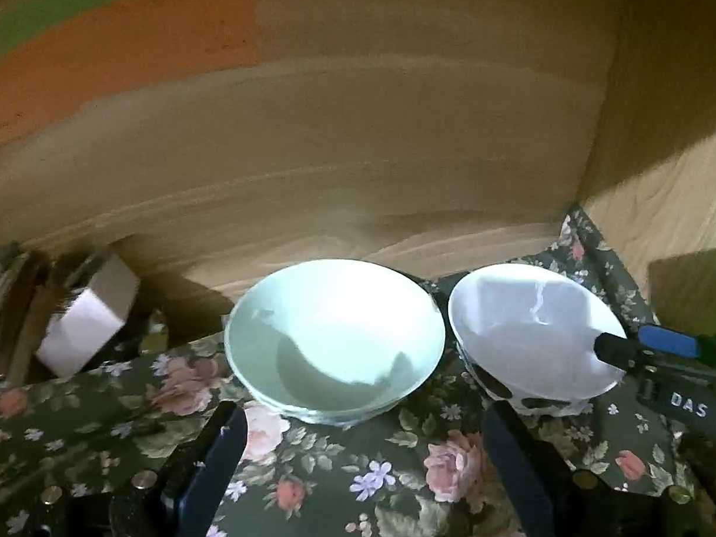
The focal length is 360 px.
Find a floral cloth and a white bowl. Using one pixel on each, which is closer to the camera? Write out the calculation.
Floral cloth: at (372, 534), depth: about 17.8 cm
White bowl: at (324, 341), depth: about 28.0 cm
Compare the depths: 17.8 < 28.0
Closer to the camera: floral cloth
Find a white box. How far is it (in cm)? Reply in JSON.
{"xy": [95, 316], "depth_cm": 17.0}
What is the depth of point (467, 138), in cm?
25.3
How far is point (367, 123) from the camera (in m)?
0.224
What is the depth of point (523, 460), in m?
0.078
